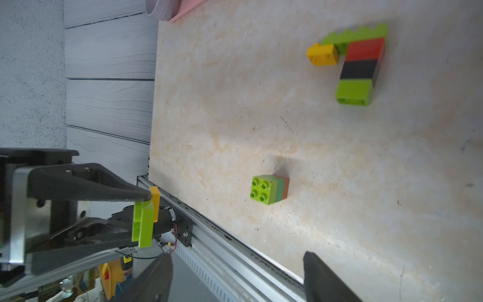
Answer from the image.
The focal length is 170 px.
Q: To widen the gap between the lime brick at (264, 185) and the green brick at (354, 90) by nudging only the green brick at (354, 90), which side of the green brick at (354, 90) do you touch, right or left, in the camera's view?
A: left
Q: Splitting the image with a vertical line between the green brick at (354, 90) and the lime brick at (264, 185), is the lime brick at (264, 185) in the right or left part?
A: left
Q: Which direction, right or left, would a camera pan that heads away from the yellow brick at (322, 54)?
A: left
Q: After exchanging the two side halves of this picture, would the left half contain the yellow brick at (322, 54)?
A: yes
